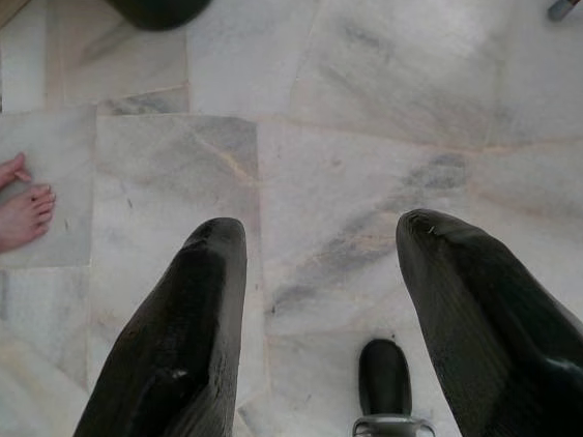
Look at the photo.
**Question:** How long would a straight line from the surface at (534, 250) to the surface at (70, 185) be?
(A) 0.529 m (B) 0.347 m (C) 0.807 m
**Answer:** (C) 0.807 m

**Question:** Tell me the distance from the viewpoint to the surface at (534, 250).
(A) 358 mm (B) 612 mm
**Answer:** (B) 612 mm

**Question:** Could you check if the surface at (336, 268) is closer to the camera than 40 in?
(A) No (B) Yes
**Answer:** (B) Yes

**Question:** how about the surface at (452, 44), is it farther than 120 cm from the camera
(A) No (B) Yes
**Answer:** (A) No

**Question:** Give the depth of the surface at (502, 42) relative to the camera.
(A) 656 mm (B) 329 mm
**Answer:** (A) 656 mm

